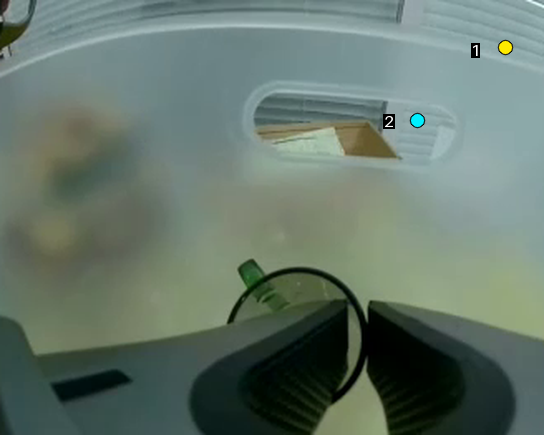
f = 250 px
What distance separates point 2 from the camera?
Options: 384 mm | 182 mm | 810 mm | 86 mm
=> 384 mm
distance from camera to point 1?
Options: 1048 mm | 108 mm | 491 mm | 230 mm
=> 230 mm
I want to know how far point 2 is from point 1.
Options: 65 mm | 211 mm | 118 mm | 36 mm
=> 211 mm
